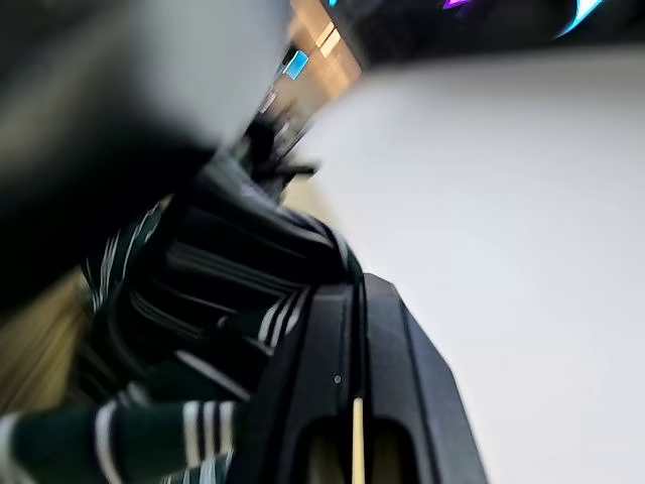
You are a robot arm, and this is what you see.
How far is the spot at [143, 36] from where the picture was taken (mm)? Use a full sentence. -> The distance from the camera to the spot at [143, 36] is 88 mm.
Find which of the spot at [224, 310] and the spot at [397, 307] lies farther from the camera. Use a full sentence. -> Of the two, the spot at [224, 310] and the spot at [397, 307], the farther is the spot at [224, 310].
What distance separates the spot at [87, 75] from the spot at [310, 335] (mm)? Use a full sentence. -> The spot at [87, 75] and the spot at [310, 335] sit about 95 mm from each other.
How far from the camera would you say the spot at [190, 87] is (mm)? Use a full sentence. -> The depth at the spot at [190, 87] is 105 mm.
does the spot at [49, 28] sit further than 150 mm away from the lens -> no
